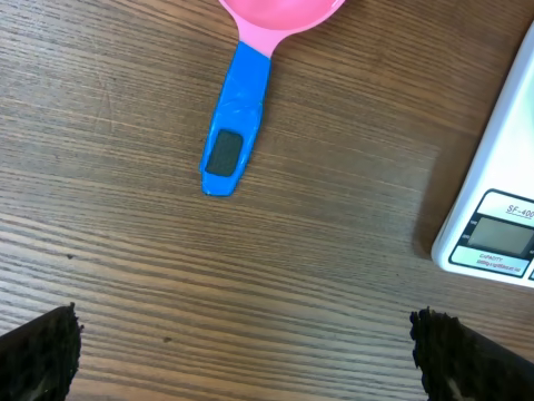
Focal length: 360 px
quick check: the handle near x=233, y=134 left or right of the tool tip left
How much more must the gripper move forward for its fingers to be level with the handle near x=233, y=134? 0.114m
